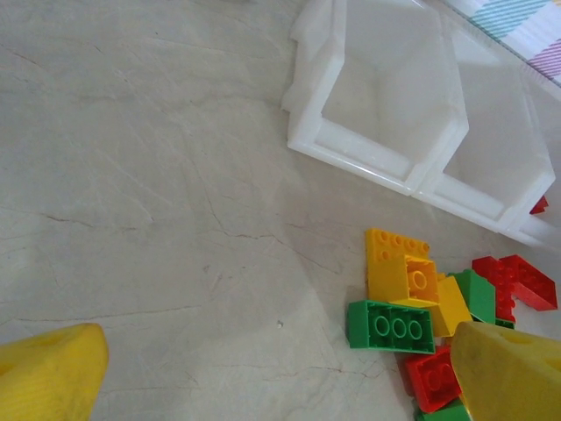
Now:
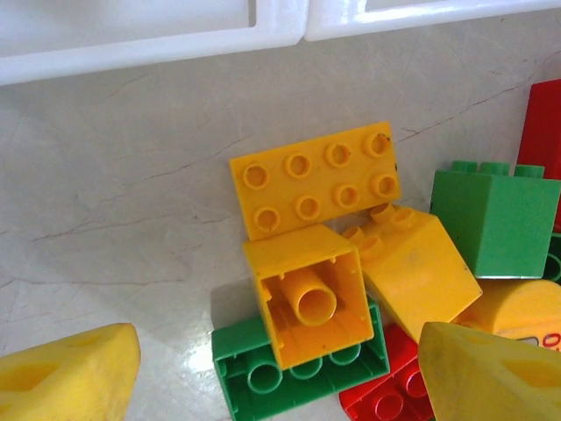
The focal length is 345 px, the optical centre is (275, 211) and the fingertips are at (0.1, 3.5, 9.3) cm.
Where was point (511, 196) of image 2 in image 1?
[478, 282]
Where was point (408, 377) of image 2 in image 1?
[441, 366]
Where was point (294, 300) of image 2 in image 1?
[413, 272]
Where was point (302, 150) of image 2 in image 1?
[399, 236]
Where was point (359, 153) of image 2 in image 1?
[418, 247]
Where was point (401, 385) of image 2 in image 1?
[438, 370]
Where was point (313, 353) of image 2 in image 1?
[419, 299]
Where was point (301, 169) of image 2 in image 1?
[398, 242]
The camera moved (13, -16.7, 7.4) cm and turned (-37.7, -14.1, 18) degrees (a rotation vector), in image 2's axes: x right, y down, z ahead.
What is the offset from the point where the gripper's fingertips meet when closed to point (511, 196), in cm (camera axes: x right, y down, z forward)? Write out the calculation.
Same point in image 1: (478, 282)
Lens distortion: small
With the camera's turn undone = (478, 282) rotated by (37.7, 14.1, -18) degrees = (645, -88)
Disparity in y = -88 - 196 = -284 px
Pixels from centre = -88 - 211 = -299 px
Depth = (focal length * move down - pixels from centre * move ahead) / disparity = (345 * (-16.7) - (-299) * 7.4) / (-284) = (-5761.5 - (-2212.6)) / (-284) = -3548.9 / (-284) = 12.5 cm
Right of the camera: about 8.7 cm
Down from the camera: about -0.6 cm
From the fingertips = (right, down, depth) - fingertips = (8.7, -0.6, 12.5) - (0.1, 3.5, 9.3) = (8.6, -4.1, 3.2) cm
Between the fingers? no
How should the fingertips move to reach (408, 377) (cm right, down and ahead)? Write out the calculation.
Same point in image 1: (441, 366)
Lens distortion: small
With the camera's turn undone = (441, 366) rotated by (37.7, 14.1, -18) degrees = (568, 53)
Disparity in y = 53 - 377 = -324 px
Pixels from centre = 53 - 211 = -158 px
Depth = (focal length * move down - pixels from centre * move ahead) / disparity = (345 * (-16.7) - (-158) * 7.4) / (-324) = (-5761.5 - (-1169.2)) / (-324) = -4592.3 / (-324) = 14.2 cm
Right of the camera = (x - centre x) * depth / focal length = (408 - 275) * 14.2 / 345 = 5.5 cm
Down from the camera = (y - centre y) * depth / focal length = (377 - 211) * 14.2 / 345 = 6.8 cm
From the fingertips = (right, down, depth) - fingertips = (5.5, 6.8, 14.2) - (0.1, 3.5, 9.3) = (5.4, 3.3, 4.9) cm
Between the fingers? no
